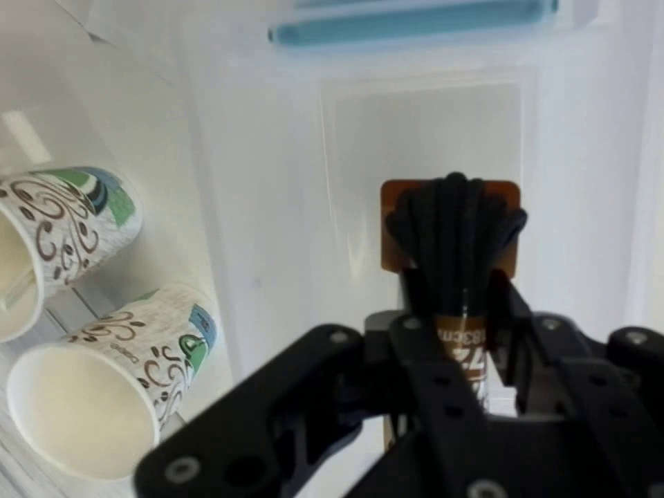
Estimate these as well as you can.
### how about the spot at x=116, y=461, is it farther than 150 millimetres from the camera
Yes.

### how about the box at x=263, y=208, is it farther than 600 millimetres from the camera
No.

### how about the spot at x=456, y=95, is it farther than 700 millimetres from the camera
No.

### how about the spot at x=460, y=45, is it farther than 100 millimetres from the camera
Yes.

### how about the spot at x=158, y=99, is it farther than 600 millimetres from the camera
No.

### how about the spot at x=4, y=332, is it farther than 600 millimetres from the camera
No.

